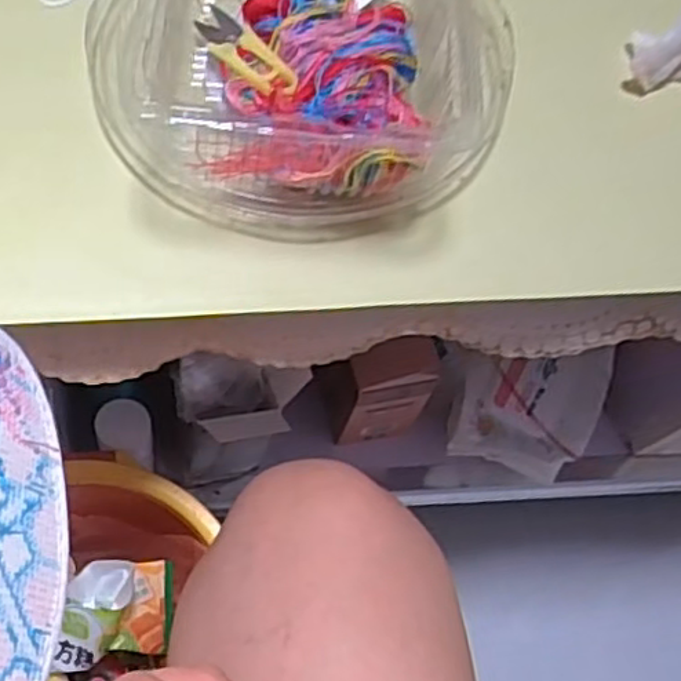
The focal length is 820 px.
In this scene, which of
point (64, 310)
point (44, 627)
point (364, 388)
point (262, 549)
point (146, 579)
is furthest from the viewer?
point (364, 388)

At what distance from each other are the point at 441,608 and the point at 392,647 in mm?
50

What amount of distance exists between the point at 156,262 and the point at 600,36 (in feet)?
1.179

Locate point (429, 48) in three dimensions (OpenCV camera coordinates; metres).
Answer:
(0.044, -0.162, 0.524)

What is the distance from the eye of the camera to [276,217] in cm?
45.8

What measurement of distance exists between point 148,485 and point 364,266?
257mm

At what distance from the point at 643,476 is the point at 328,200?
523mm

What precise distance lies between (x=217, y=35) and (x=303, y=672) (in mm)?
364

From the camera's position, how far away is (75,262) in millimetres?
430

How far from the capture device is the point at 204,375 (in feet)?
2.100

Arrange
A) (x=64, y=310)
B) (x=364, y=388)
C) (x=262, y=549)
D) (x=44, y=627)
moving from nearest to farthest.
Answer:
(x=44, y=627) < (x=64, y=310) < (x=262, y=549) < (x=364, y=388)

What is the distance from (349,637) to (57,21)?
0.400 meters

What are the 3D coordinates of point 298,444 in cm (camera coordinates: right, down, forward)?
(-4.2, 10.0, 77.7)

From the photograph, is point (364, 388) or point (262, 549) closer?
point (262, 549)

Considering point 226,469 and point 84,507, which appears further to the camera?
point 226,469

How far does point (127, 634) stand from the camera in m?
0.602

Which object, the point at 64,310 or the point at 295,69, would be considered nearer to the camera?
the point at 64,310

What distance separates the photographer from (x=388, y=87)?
0.464m

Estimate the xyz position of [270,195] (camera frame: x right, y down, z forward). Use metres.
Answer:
(-0.040, -0.075, 0.458)

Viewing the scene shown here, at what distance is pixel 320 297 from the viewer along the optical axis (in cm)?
44.6

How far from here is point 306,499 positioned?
475 mm

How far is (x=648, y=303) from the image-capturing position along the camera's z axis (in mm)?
500

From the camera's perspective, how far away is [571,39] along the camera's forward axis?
633mm
